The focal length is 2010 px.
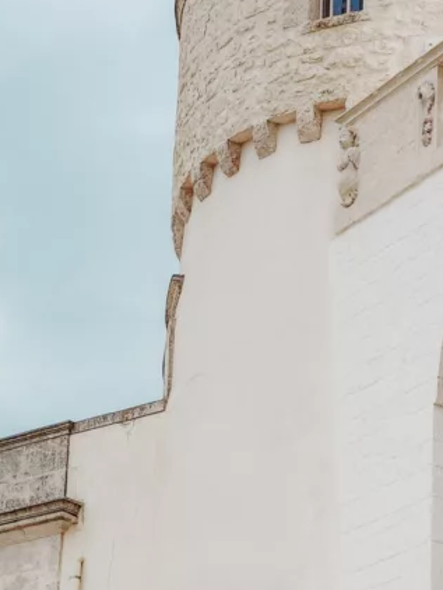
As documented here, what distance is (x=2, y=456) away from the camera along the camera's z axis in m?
16.3

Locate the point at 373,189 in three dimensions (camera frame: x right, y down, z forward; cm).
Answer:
(108, -75, 1425)

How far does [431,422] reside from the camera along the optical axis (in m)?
12.9

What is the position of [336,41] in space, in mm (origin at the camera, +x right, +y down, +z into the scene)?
(868, -1911, 15301)

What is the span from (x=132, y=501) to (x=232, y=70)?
3447 millimetres

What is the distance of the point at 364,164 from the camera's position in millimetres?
14452

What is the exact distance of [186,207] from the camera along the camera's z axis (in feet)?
53.0

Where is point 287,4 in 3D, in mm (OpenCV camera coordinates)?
(509, -2226, 15630)

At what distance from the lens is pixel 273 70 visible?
1546cm

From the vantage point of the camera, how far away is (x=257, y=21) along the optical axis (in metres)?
15.8

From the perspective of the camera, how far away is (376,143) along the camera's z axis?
47.2 feet

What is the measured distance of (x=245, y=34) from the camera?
15844 mm

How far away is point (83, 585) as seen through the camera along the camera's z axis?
50.0 feet
